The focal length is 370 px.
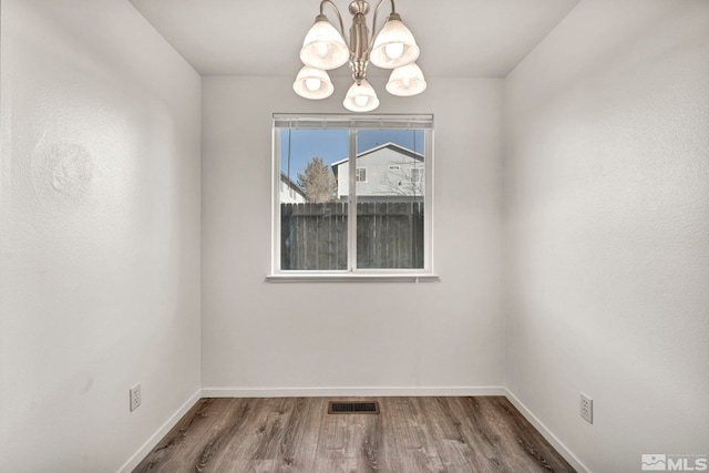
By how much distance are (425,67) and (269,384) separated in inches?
105

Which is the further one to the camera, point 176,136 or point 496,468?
point 176,136

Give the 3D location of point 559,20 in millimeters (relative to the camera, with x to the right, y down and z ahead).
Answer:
(1184, -1245, 2143)

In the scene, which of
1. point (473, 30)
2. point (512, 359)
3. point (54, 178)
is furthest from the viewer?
point (512, 359)

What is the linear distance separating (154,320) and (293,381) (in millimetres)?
1159

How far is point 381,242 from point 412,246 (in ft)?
0.84

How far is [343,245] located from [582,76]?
1899 mm

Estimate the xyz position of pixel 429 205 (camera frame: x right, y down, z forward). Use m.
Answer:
(0.61, -0.25, 3.01)

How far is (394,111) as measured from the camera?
2.90 metres

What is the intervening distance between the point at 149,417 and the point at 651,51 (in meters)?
3.08

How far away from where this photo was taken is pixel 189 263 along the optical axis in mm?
2689

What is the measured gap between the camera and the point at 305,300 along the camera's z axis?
289 centimetres

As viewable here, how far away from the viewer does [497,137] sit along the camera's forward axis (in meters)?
2.91

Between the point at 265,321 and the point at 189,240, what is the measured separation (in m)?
0.83

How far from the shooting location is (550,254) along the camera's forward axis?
88.7 inches

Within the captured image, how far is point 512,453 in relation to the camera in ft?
6.98

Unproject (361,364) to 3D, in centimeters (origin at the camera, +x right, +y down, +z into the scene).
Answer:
(6, 100, 290)

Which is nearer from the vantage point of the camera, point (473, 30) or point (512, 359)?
point (473, 30)

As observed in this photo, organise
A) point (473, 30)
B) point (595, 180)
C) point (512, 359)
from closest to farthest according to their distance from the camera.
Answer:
1. point (595, 180)
2. point (473, 30)
3. point (512, 359)

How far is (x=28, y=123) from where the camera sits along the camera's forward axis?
4.48ft

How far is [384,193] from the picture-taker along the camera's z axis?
3.03 metres

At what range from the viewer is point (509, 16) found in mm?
2113

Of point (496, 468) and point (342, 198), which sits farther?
point (342, 198)
